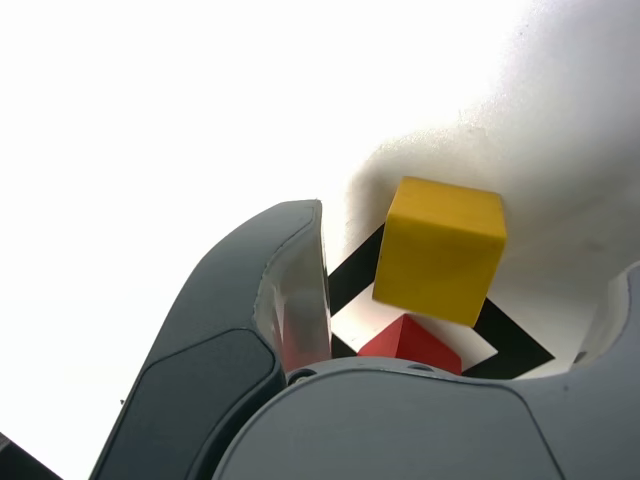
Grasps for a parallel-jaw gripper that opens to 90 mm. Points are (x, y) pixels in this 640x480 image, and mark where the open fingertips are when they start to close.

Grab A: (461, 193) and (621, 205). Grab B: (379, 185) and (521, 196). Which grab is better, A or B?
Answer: B

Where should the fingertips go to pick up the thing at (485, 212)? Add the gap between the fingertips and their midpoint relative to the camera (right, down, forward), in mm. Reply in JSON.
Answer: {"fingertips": [[365, 222], [514, 250]], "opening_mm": 62, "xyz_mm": [51, -2, 166]}

